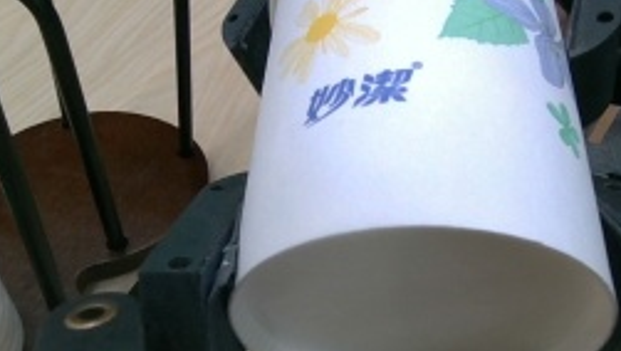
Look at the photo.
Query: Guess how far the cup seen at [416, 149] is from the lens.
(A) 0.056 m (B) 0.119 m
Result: (A)
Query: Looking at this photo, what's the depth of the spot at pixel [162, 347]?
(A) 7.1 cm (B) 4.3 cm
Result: (A)
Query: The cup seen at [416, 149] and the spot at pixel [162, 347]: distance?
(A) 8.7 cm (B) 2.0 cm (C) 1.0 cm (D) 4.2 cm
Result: (D)
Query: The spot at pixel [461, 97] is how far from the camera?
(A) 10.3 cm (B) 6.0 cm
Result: (B)
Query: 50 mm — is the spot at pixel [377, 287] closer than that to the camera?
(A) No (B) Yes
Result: (A)
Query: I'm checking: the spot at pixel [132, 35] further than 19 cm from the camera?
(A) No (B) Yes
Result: (B)
